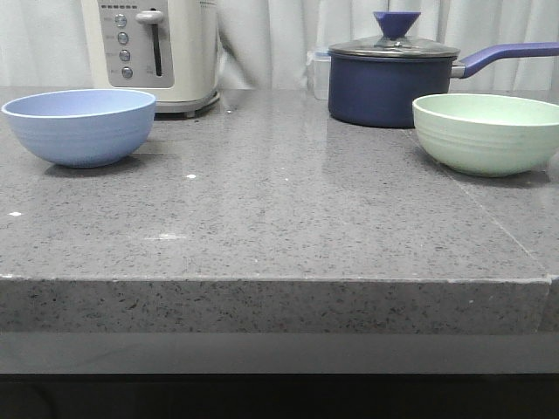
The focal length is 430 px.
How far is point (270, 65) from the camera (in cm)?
84.9
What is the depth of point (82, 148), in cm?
37.2
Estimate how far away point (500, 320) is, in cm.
25.3
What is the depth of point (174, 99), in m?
0.568
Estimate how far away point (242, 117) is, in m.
0.891
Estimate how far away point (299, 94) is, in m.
0.832
